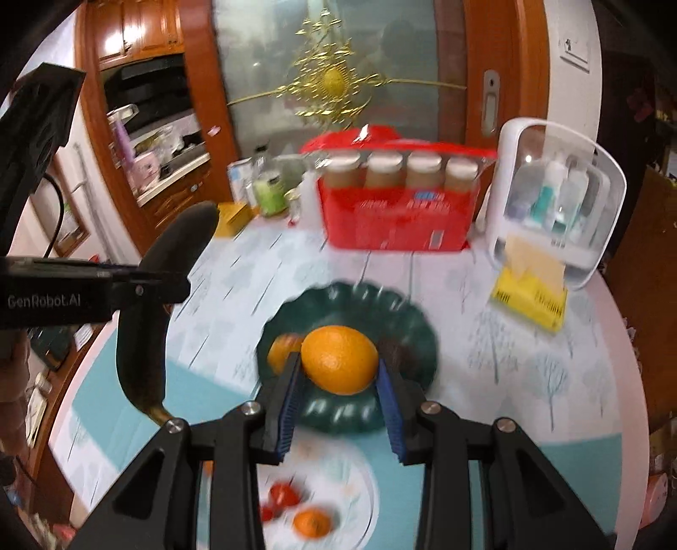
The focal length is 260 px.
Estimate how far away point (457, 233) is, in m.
0.443
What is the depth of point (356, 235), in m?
0.477
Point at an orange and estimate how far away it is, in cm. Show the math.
Position in the image: (339, 358)
Endpoints: (301, 360), (378, 360)
Size in the image = 378 − 301 = 77 px
True size ≈ 3.6 cm
Distance = focal length × true size / size in the image = 260 × 3.6 / 77 = 12.2 cm
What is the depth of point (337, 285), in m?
0.413
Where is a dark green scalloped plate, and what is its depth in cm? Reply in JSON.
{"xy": [377, 312], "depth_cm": 38.6}
